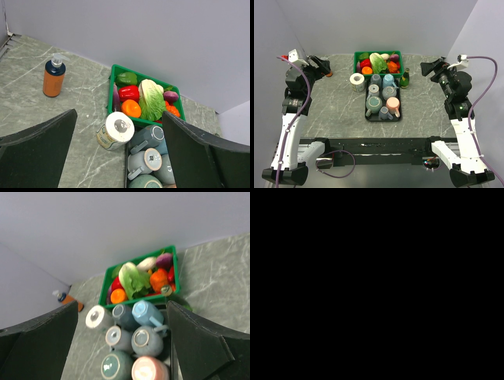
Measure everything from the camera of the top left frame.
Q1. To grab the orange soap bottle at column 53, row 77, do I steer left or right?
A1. left

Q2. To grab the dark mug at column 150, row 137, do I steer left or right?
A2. right

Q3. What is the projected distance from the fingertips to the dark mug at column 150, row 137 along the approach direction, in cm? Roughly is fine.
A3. 13 cm

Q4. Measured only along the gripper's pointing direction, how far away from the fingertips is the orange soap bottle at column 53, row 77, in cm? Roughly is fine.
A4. 23 cm

